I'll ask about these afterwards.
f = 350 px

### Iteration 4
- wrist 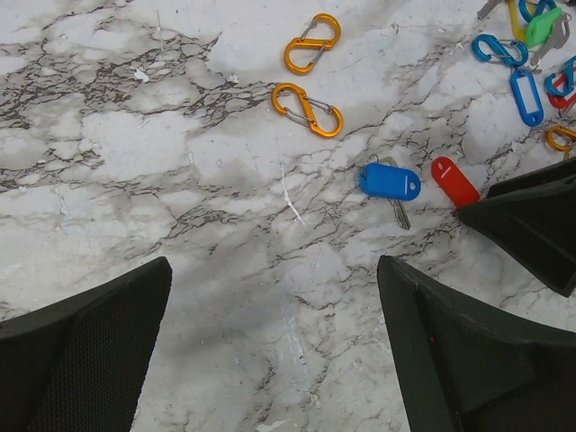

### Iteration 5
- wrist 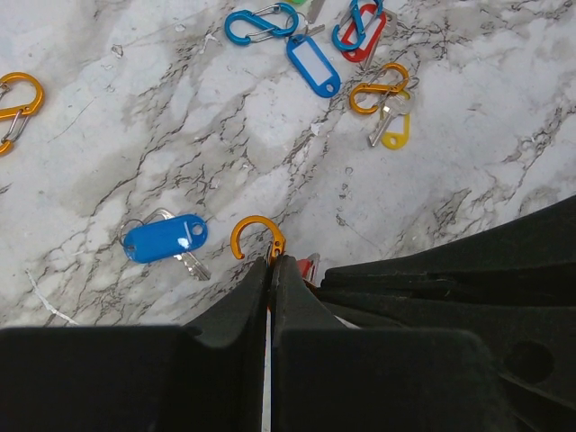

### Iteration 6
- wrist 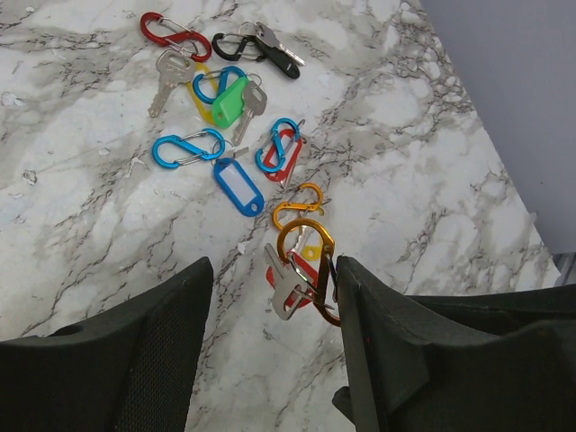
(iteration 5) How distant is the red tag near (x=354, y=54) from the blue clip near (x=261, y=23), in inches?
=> 2.7
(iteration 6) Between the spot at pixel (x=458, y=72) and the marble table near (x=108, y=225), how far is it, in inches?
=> 18.7
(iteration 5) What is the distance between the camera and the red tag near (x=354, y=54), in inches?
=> 10.0
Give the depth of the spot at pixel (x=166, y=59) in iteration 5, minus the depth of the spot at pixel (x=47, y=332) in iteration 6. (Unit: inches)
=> 1.3
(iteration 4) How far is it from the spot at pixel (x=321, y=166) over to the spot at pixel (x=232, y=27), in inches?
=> 4.3
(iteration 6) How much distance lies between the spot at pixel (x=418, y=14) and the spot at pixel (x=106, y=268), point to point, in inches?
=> 17.5
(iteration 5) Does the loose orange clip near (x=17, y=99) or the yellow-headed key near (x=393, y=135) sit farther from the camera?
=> yellow-headed key
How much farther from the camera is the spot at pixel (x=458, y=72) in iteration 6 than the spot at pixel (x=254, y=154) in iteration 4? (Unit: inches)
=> 10.0
